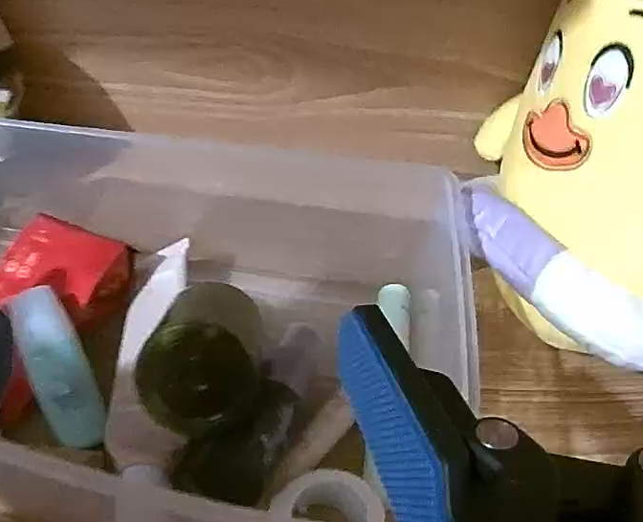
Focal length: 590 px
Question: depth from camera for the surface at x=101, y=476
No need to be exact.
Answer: 142mm

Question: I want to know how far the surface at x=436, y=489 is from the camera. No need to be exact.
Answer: 77mm

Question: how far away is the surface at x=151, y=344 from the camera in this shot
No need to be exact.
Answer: 183mm

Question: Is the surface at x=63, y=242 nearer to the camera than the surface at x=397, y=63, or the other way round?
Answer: the surface at x=63, y=242

